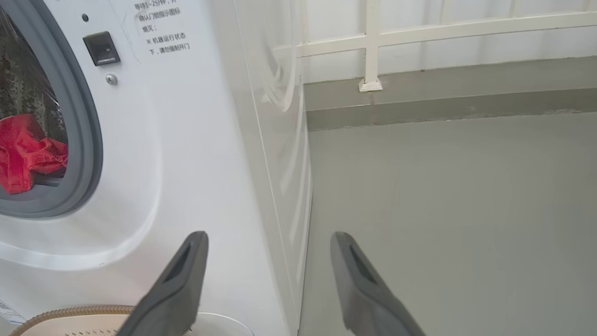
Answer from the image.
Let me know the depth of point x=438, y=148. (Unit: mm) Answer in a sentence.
That's 787 mm.

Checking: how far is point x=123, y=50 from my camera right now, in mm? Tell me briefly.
Around 203 mm.

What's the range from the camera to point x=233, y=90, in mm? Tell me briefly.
Approximately 205 mm.

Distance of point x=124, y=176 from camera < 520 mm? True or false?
true

